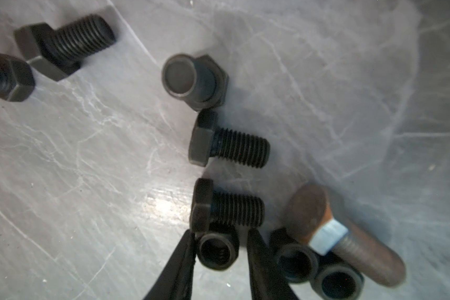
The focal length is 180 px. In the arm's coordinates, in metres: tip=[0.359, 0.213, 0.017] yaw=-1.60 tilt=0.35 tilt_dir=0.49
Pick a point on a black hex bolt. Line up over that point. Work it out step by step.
Black hex bolt: pixel (213, 141)
Going straight down, the gripper lands at: (219, 238)
Error right in the picture ≈ 0.001 m
Error up in the picture ≈ 0.051 m
Picture right, in the arm's axes = (cos(yaw), sin(yaw)) = (cos(-1.60), sin(-1.60)) = (-0.029, -1.000)
Picture up, in the arm's axes = (-sin(yaw), cos(yaw)) = (1.000, -0.029)
Move = error right · picture right + error up · picture up = 0.001 · (-0.029, -1.000) + 0.051 · (1.000, -0.029) = (0.051, -0.002) m
New position = tip + move = (0.359, 0.213) + (0.051, -0.002) = (0.410, 0.211) m
Length of the move = √(0.051² + (-0.002)²) = 0.051 m
Lined up already (within 0.02 m)? 0.051 ≥ 0.02, so no
